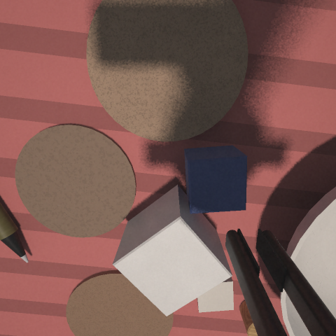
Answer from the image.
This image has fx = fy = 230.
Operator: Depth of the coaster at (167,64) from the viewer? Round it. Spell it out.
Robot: fifteen centimetres
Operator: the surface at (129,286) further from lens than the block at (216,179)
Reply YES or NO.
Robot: YES
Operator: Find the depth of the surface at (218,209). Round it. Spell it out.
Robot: fourteen centimetres
